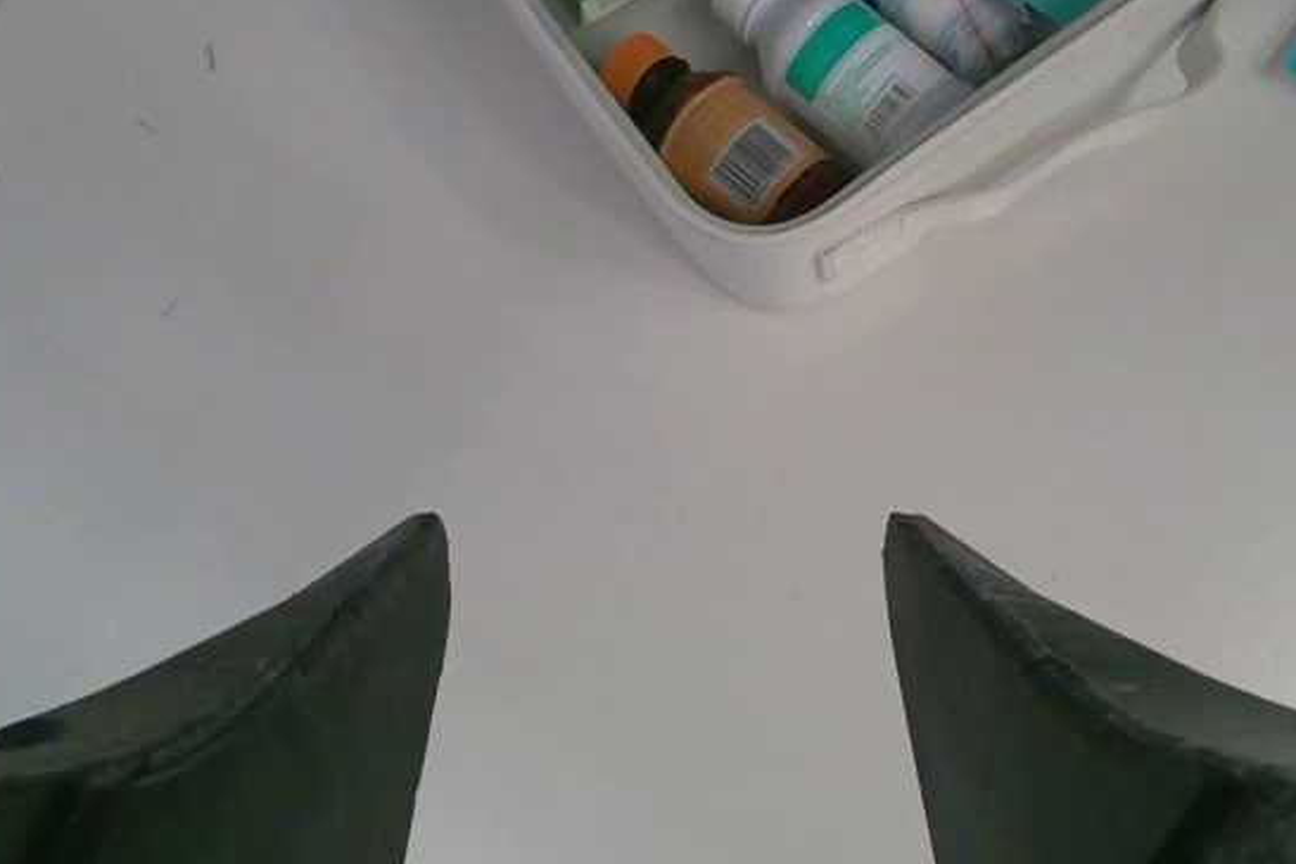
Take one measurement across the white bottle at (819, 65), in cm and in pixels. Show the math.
Actual span ≈ 4.1 cm
Edges: (789, 103), (867, 7)
Apparent span = √((867 − 789)² + (103 − 7)²) = 124 px
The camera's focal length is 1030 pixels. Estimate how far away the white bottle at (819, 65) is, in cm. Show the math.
Distance = focal length × actual span ÷ apparent span = 1030 × 4.1 ÷ 124 = 34.1 cm
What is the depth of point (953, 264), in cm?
38.1
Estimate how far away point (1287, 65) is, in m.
0.360
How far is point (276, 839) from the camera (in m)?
0.085
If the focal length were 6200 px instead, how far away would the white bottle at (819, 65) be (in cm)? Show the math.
Distance = focal length × actual span ÷ apparent span = 6200 × 4.1 ÷ 124 = 205.0 cm
